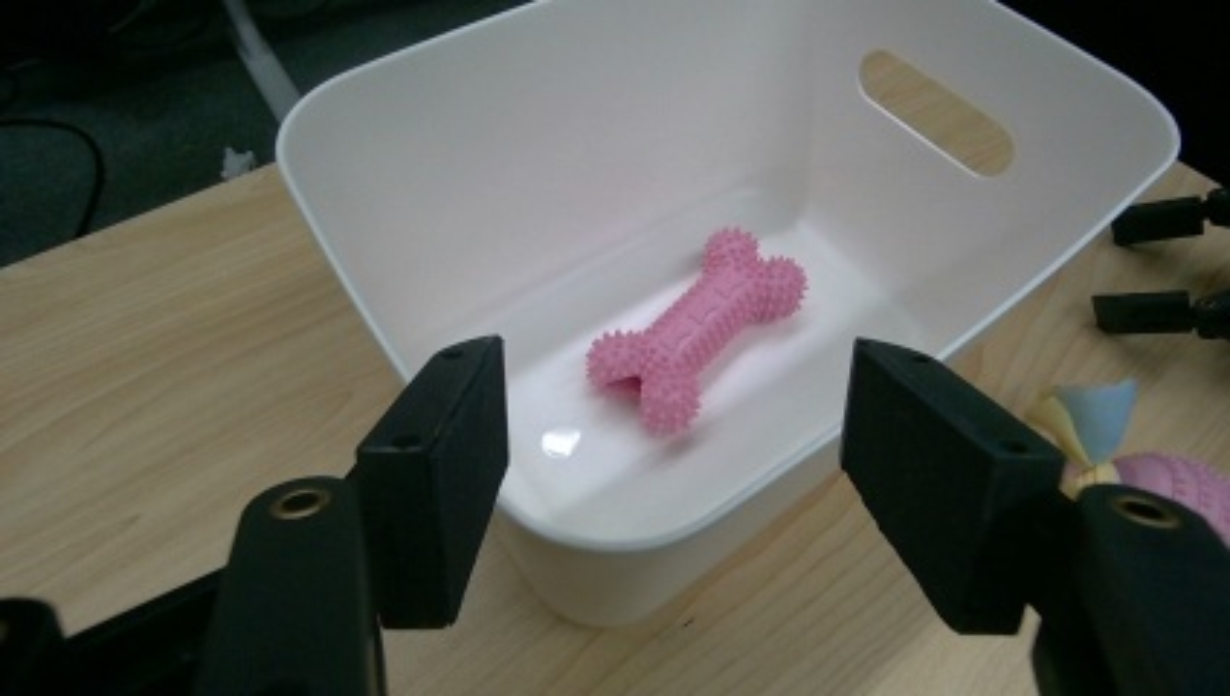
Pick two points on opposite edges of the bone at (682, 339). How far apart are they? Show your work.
Real size ≈ 9.9 cm
Edge pixels: (627, 400), (761, 255)
Size in pixels = √((761 - 627)² + (400 - 255)²) = 197 px
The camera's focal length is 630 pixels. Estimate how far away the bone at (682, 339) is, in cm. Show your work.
Distance = focal length · real size / size in pixels = 630 · 9.9 / 197 = 31.7 cm
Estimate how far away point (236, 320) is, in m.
0.321
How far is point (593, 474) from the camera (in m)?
0.287
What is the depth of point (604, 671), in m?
0.247
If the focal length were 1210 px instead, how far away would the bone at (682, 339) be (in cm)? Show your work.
Distance = focal length · real size / size in pixels = 1210 · 9.9 / 197 = 60.8 cm
